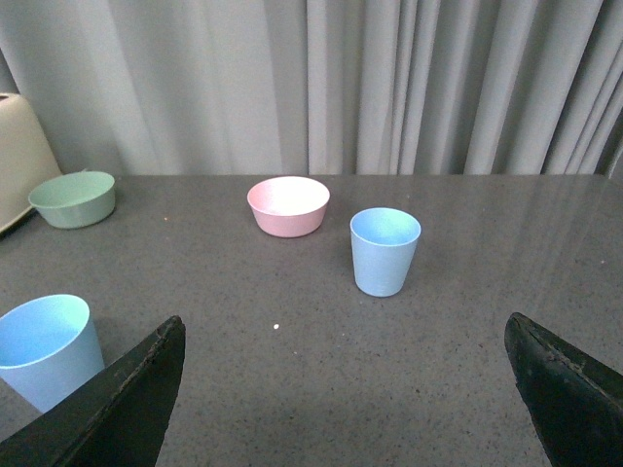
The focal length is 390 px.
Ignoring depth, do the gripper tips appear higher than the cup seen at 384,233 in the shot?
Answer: No.
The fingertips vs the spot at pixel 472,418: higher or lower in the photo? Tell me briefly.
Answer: In the photo, the fingertips appear higher than the spot at pixel 472,418.
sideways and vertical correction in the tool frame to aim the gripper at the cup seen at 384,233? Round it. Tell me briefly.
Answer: It's 8 cm to the right and 16 cm down.
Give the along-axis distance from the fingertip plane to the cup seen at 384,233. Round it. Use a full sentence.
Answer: Depth-wise, along the approach, the cup seen at 384,233 lies in front of the fingers by 34 cm.
